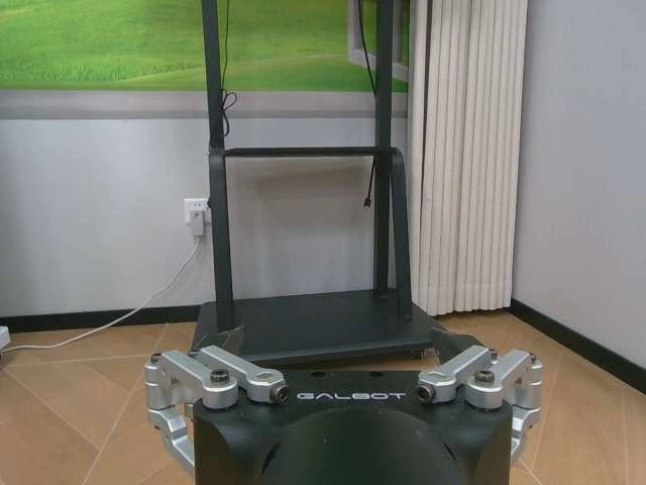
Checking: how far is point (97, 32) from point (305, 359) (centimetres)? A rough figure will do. 114 centimetres.
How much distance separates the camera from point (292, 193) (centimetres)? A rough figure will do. 138 centimetres.
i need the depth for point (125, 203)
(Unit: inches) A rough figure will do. 51 inches.
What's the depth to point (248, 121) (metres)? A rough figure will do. 1.31 metres.
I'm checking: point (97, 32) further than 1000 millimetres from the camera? Yes.
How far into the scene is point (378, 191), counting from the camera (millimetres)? 1302 millimetres.
